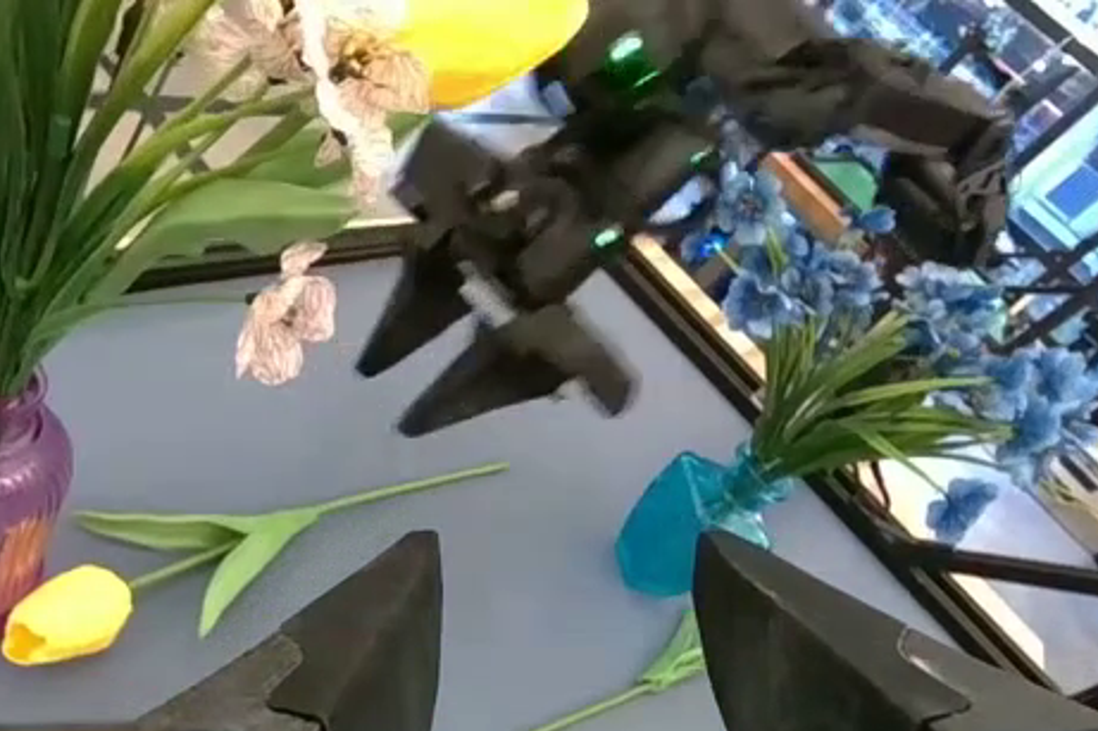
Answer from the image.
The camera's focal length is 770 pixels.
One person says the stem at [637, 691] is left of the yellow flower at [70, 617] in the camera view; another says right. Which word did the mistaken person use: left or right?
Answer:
Left
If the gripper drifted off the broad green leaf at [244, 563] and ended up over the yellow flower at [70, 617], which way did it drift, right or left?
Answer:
Left
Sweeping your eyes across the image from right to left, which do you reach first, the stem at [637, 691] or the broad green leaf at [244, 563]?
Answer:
The stem
